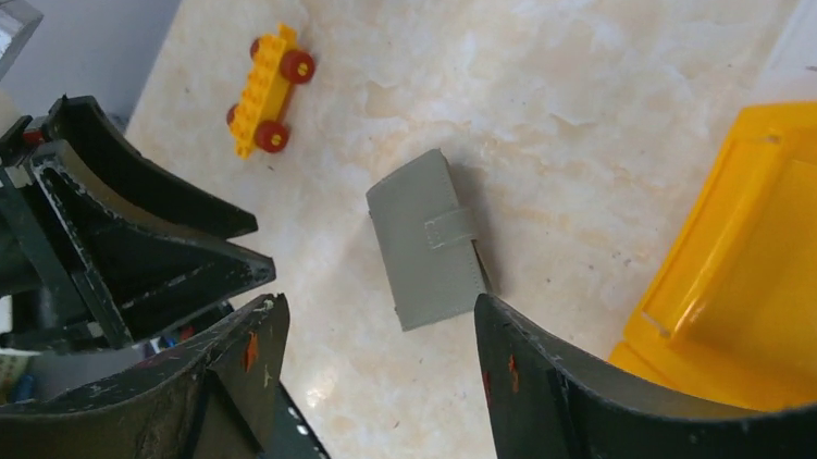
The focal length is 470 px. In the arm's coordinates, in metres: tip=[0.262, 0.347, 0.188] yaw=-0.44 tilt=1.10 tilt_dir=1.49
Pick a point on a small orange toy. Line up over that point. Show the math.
Small orange toy: pixel (284, 63)
Spot straight below the gripper: (537, 303)
Gap right in the image: about -0.193 m
Gap up in the image: about 0.196 m
Image right, in the arm's axes = (cos(yaw), sin(yaw)) = (cos(-0.44), sin(-0.44)) = (0.905, -0.426)
Image up, in the arm's axes = (-sin(yaw), cos(yaw)) = (0.426, 0.905)
Move = gap right * image right + gap up * image up = -0.193 * (0.905, -0.426) + 0.196 * (0.426, 0.905) = (-0.091, 0.260) m
Target = tip + move = (0.262, 0.347) + (-0.091, 0.260) = (0.171, 0.607) m
Length of the move = sqrt((-0.091)^2 + 0.260^2) = 0.275 m
Lined up before the move (within 0.02 m)? 0.275 >= 0.02, so no
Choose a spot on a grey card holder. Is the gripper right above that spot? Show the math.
Grey card holder: pixel (424, 226)
Spot straight below the gripper: (537, 303)
Gap right in the image: about -0.061 m
Gap up in the image: about 0.048 m
Image right, in the arm's axes = (cos(yaw), sin(yaw)) = (cos(-0.44), sin(-0.44)) = (0.905, -0.426)
Image up, in the arm's axes = (-sin(yaw), cos(yaw)) = (0.426, 0.905)
Move = gap right * image right + gap up * image up = -0.061 * (0.905, -0.426) + 0.048 * (0.426, 0.905) = (-0.035, 0.069) m
Target = tip + move = (0.262, 0.347) + (-0.035, 0.069) = (0.227, 0.416) m
Length of the move = sqrt((-0.035)^2 + 0.069^2) = 0.077 m
Lined up (within 0.02 m)? 0.077 >= 0.02, so no
